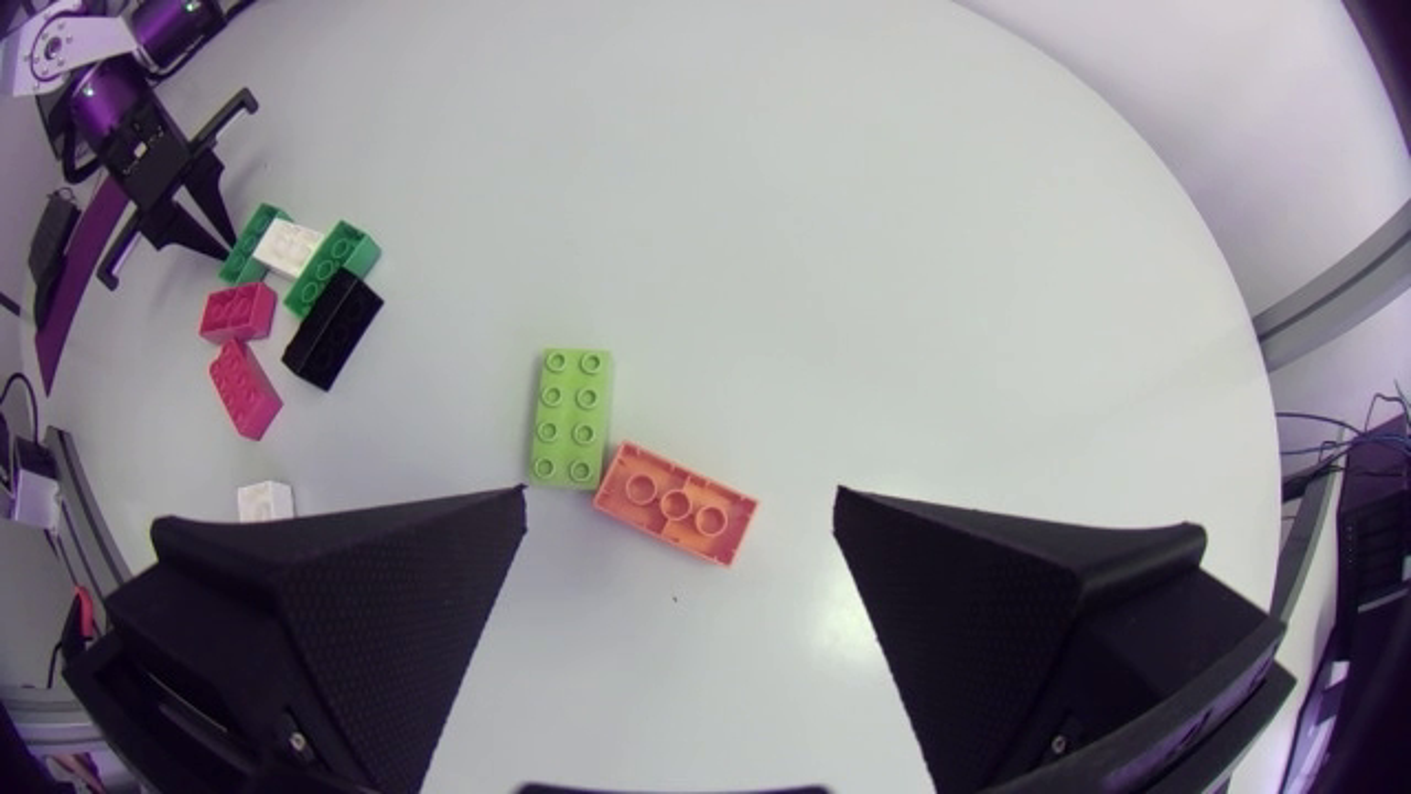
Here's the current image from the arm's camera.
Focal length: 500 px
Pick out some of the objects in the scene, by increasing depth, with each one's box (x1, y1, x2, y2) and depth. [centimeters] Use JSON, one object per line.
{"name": "pink toy brick", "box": [593, 441, 756, 567], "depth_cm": 20.2}
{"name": "lime green toy brick", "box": [529, 348, 611, 490], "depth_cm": 21.8}
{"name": "black toy brick", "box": [282, 269, 384, 390], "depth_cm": 21.9}
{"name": "white toy brick", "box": [254, 218, 324, 280], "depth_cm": 24.0}
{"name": "green toy brick", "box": [284, 221, 381, 318], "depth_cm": 24.0}

